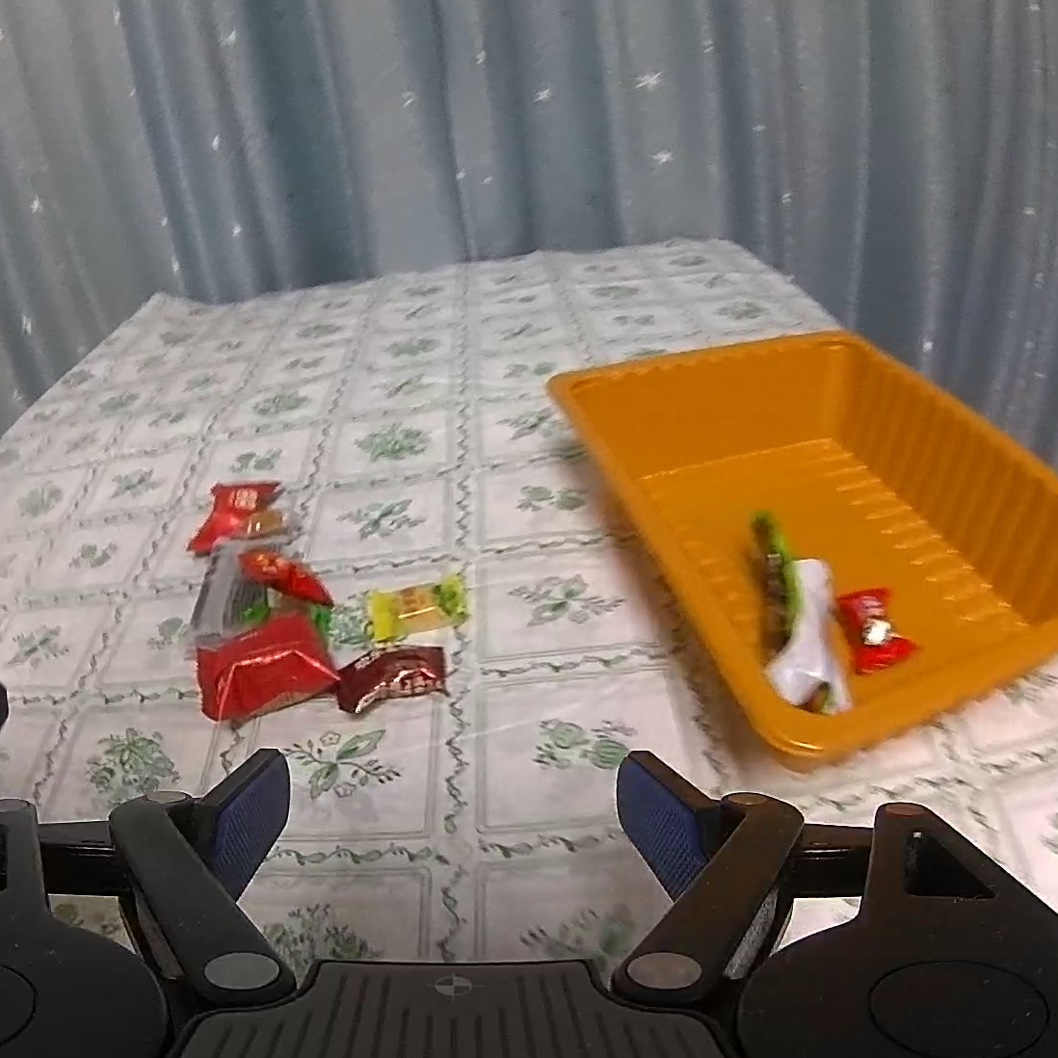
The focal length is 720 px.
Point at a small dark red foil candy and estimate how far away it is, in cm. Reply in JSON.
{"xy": [403, 670], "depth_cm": 31.4}
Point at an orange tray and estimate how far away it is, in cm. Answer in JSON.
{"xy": [879, 478], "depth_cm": 37.8}
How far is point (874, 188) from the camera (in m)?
0.773
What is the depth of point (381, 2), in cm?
61.3
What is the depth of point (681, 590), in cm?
24.9
